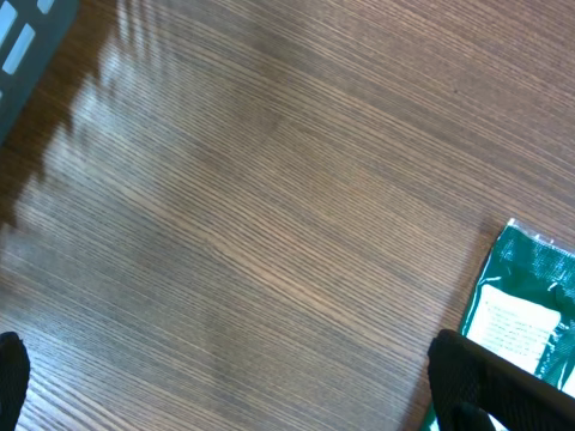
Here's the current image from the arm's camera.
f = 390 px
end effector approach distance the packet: 123 mm
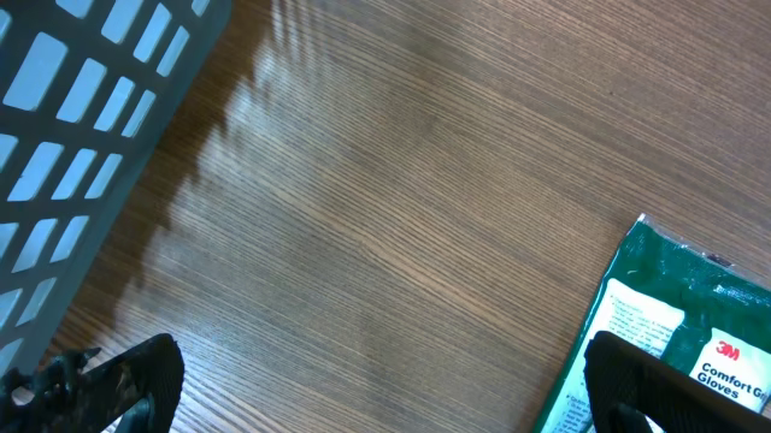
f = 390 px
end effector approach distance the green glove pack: 129 mm
